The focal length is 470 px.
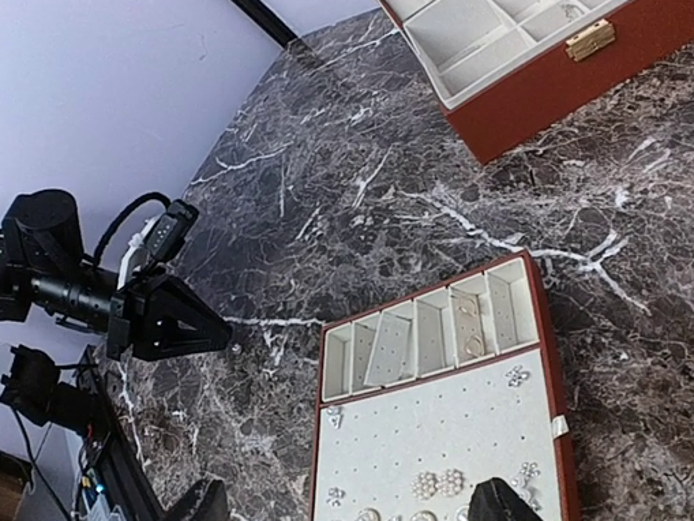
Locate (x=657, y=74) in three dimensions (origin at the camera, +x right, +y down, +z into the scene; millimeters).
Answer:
(222, -134, 266)

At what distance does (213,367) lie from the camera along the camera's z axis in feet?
1.457

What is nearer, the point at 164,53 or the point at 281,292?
the point at 281,292

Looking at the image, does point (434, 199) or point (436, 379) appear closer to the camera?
point (436, 379)

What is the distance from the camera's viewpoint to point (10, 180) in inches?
24.96

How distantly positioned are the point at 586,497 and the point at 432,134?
0.317m

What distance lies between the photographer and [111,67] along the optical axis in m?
0.710

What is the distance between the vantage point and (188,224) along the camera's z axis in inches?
15.43

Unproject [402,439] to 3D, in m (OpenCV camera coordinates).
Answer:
(0.031, 0.098, 0.242)

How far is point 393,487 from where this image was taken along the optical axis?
22.9 centimetres

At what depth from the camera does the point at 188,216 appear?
1.278 feet

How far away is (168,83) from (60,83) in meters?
0.203

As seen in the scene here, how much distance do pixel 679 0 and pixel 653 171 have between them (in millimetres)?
133

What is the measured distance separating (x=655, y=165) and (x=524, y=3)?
9.65 inches

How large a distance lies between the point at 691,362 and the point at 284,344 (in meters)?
0.304

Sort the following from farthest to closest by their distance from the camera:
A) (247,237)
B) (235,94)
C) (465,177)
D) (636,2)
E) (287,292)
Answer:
(235,94), (247,237), (287,292), (465,177), (636,2)

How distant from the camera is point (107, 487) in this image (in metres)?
0.474

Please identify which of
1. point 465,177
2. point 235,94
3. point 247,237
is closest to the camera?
point 465,177

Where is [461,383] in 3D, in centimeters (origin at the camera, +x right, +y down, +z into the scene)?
(6.0, 6.5, 23.6)

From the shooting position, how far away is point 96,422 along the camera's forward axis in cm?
55.2

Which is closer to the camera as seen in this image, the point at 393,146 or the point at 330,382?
the point at 330,382

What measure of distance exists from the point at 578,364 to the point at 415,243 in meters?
0.160

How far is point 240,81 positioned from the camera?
0.869m
